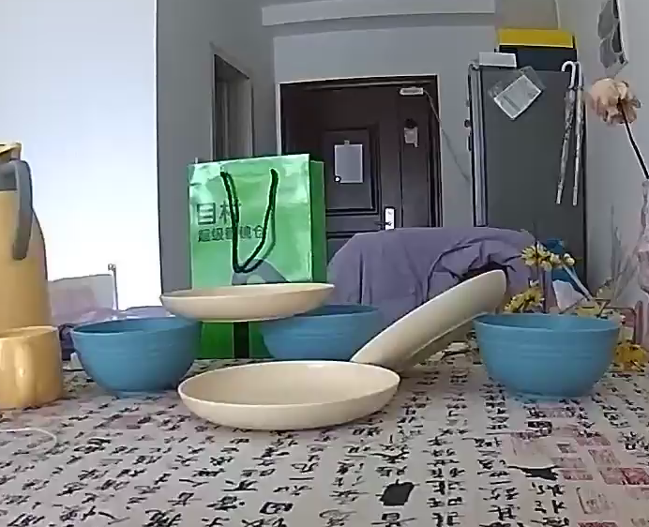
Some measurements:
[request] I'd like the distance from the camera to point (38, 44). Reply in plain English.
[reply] The distance from the camera to point (38, 44) is 325.4cm.
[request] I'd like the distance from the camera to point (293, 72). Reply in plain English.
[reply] The distance from the camera to point (293, 72) is 527.6cm.
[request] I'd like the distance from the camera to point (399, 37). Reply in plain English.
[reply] The distance from the camera to point (399, 37) is 510.0cm.
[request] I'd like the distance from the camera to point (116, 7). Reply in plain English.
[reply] The distance from the camera to point (116, 7) is 317.5cm.
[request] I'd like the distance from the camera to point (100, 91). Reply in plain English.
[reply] The distance from the camera to point (100, 91) is 319.7cm.
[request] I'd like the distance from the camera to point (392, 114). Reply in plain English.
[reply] The distance from the camera to point (392, 114) is 522.5cm.
